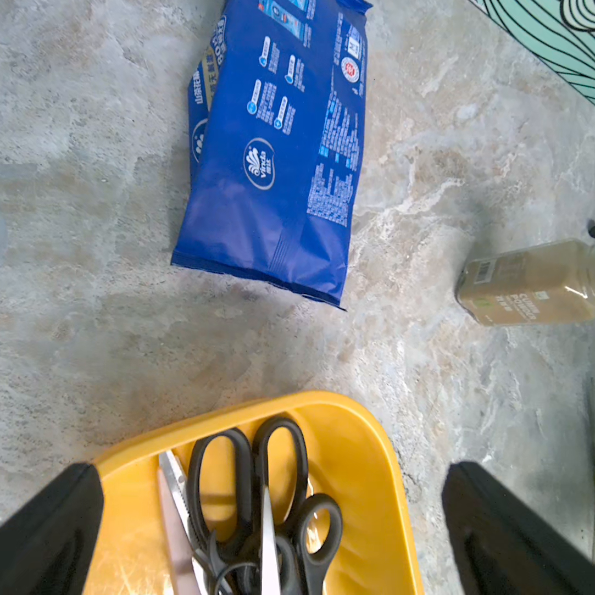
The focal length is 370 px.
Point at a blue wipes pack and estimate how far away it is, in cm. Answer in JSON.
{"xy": [277, 78], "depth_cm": 21.8}
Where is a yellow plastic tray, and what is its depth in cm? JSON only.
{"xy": [354, 470], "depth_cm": 19.8}
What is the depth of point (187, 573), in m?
0.179
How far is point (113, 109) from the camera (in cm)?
21.1
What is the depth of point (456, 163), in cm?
34.0
